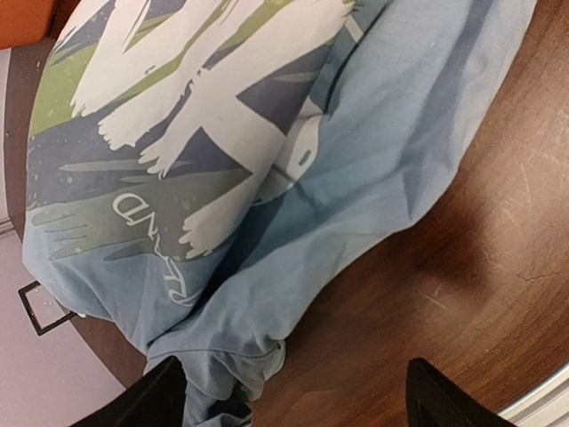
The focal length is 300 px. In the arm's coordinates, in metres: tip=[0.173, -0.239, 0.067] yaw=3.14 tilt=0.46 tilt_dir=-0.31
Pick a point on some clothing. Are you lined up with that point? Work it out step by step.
Clothing: at (192, 226)
Spot straight below the gripper: (346, 296)
Gap right in the image ≈ -0.050 m
Gap up in the image ≈ 0.044 m
Image right, in the arm's axes = (cos(yaw), sin(yaw)) = (cos(3.14), sin(3.14)) = (-1.000, 0.002)
Image up, in the arm's axes = (-sin(yaw), cos(yaw)) = (-0.002, -1.000)
Move = gap right × image right + gap up × image up = -0.050 × (-1.000, 0.002) + 0.044 × (-0.002, -1.000) = (0.050, -0.044) m
Goal = tip + move = (0.173, -0.239) + (0.050, -0.044) = (0.223, -0.283) m
Length of the move = √(0.050² + (-0.044)²) = 0.067 m
Lined up (within 0.02 m)? 0.067 ≥ 0.02, so no
